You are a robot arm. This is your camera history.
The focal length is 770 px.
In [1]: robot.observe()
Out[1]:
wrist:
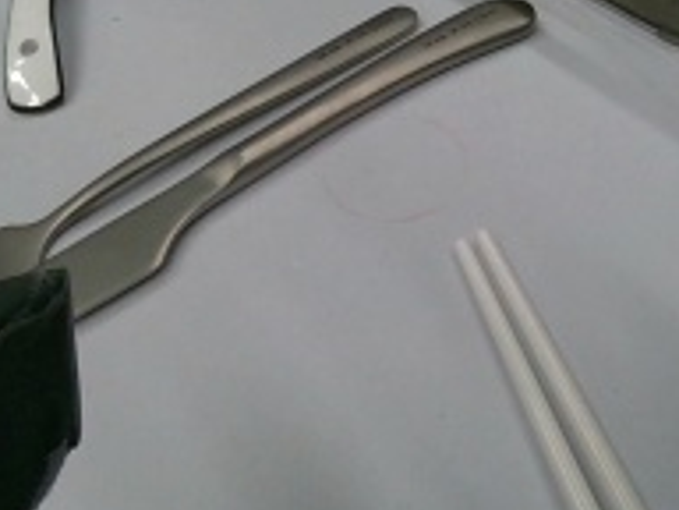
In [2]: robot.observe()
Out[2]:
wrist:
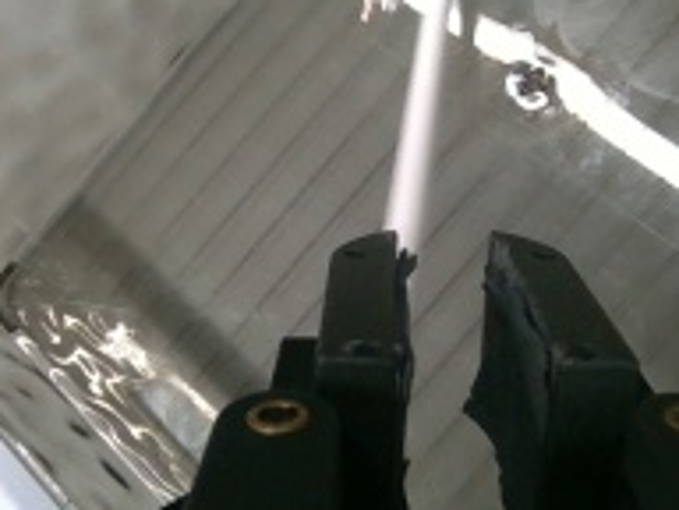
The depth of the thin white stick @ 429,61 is 180 mm.
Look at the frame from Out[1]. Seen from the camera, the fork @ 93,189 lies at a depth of 207 mm.
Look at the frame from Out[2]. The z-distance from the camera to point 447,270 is 173 mm.
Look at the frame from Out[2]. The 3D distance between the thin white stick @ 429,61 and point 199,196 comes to 65 mm.
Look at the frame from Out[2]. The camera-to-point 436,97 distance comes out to 179 mm.
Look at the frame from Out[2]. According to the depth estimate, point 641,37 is 168 mm from the camera.
